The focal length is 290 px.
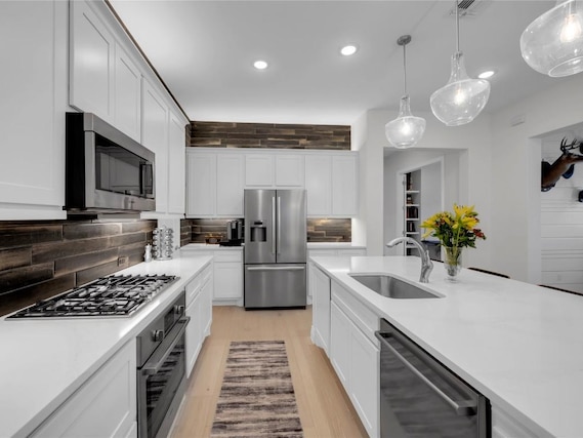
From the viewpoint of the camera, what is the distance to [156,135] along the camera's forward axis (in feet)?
8.12

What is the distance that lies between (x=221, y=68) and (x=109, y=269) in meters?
2.19

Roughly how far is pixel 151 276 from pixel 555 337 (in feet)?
6.83

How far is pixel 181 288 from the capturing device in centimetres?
185

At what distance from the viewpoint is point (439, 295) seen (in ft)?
5.26

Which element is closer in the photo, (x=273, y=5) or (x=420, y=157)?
(x=273, y=5)

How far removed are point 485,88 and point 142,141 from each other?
2.33 meters

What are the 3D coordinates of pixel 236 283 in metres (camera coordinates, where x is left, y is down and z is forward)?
(0.80, 0.92, 4.15)

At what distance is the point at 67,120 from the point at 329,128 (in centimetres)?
413

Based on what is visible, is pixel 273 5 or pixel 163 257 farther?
pixel 163 257

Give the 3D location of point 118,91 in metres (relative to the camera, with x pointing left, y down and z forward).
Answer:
(1.07, -0.78, 1.76)

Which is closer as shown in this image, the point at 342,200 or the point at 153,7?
the point at 153,7

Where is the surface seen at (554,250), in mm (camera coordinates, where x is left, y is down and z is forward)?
(-4029, 488, 4692)

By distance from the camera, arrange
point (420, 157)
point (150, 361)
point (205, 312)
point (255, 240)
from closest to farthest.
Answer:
point (150, 361)
point (205, 312)
point (255, 240)
point (420, 157)

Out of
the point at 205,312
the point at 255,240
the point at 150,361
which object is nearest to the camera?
the point at 150,361

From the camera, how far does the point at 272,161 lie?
440cm

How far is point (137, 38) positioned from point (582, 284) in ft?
22.2

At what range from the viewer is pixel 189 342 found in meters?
2.09

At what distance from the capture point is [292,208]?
4118 millimetres

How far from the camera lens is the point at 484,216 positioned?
14.7 ft

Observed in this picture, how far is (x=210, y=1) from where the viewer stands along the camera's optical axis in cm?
204

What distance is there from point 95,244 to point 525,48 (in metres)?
2.66

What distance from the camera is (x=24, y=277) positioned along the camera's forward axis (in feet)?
4.44
